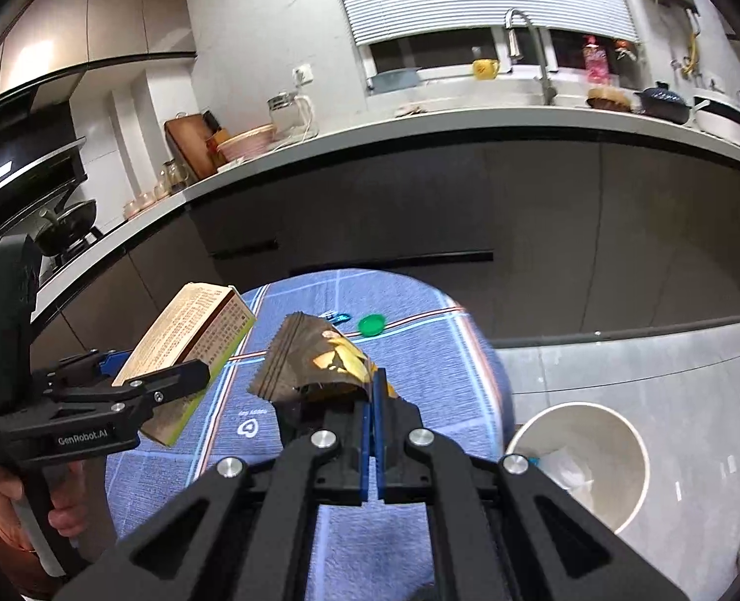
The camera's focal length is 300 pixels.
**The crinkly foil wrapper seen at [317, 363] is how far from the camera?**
10.7 cm

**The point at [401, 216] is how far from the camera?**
81.2 cm

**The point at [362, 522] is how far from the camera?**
18.9 cm

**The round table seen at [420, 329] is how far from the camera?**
36.4 cm

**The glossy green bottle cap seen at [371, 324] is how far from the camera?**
39.3 cm

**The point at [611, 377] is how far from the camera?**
75.0 cm

